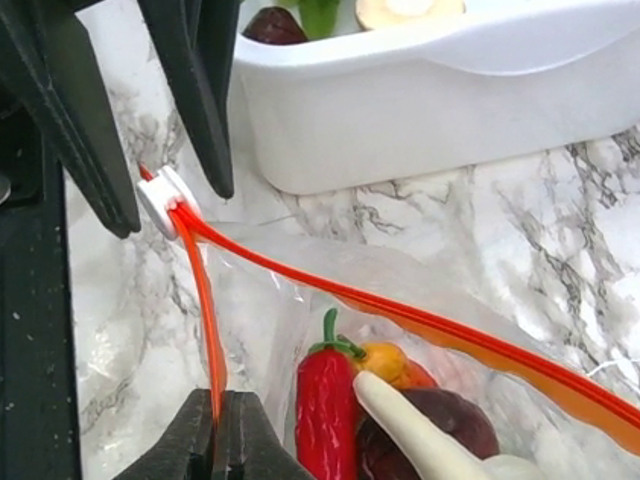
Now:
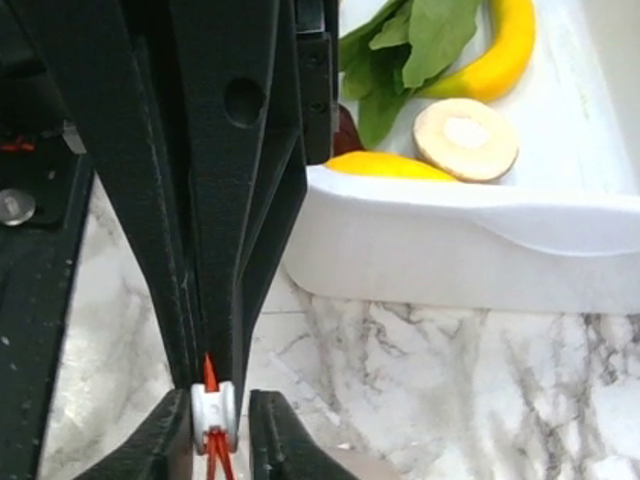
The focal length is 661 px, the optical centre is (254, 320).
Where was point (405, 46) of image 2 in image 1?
out of view
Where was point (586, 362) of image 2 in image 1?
[582, 191]
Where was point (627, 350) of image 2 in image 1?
[620, 170]
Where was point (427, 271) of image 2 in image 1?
[400, 135]
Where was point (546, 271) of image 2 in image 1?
[516, 102]
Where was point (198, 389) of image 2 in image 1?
moved
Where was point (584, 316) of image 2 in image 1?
[570, 148]
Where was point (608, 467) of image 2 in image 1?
[628, 283]
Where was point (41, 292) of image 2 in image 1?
[38, 262]
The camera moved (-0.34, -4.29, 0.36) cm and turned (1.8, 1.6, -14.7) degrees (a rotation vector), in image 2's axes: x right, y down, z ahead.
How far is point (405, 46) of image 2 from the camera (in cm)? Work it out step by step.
Same point in image 1: out of view, so can't triangulate
Depth by eye ≈ 47.8 cm
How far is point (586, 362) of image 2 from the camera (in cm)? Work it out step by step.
Same point in image 1: (582, 191)
Lens distortion: small
Corrected for the turn = (582, 191) rotated by (-1.8, -1.6, 14.7) degrees = (577, 297)
Shift in y = 297 − 362 = -65 px
Pixels from centre = 297 − 320 = -23 px
Depth = (focal length × move down − pixels from centre × move ahead) / shift = (661 × (-4.29) − (-23) × 0.36) / (-65) = (-2835.69 − (-8.28)) / (-65) = -2827.41 / (-65) = 43.5 cm
